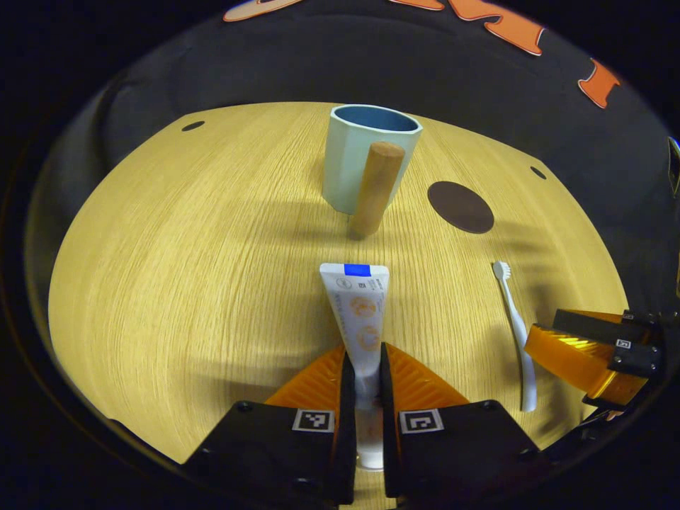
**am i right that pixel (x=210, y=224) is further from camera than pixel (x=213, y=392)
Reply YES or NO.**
YES

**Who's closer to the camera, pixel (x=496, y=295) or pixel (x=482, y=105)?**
pixel (x=496, y=295)

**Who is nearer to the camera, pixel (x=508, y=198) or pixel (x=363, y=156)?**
pixel (x=363, y=156)

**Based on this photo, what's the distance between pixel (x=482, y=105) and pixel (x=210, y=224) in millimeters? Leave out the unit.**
624

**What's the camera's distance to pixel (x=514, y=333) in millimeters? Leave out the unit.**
158

